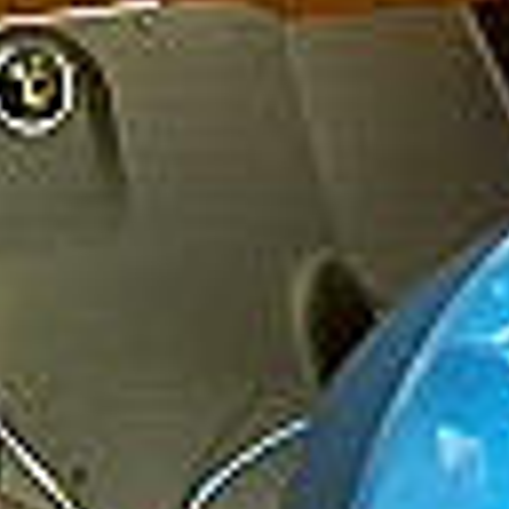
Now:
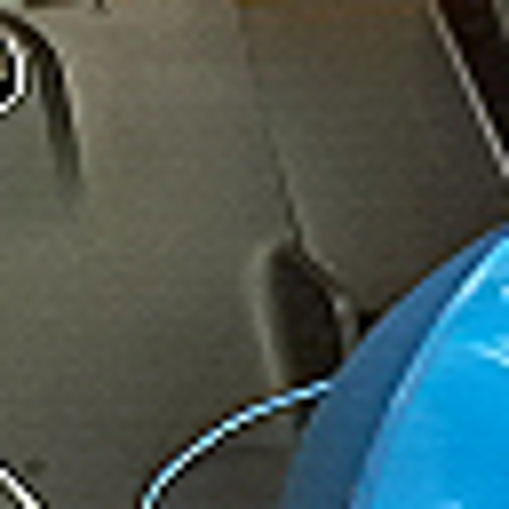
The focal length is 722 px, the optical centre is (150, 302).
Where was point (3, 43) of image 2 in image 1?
[52, 59]
